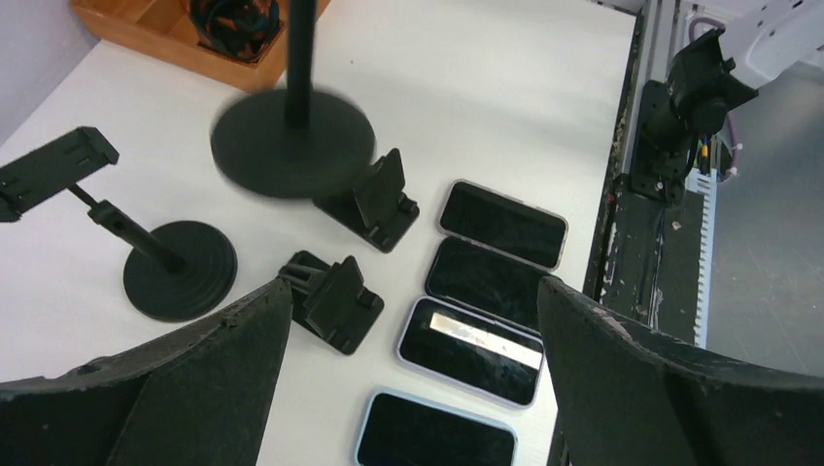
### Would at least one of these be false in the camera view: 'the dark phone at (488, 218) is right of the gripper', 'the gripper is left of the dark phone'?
No

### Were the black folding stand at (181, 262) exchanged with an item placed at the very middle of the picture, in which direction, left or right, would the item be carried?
Left

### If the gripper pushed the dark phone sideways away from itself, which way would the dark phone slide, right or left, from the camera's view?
Right

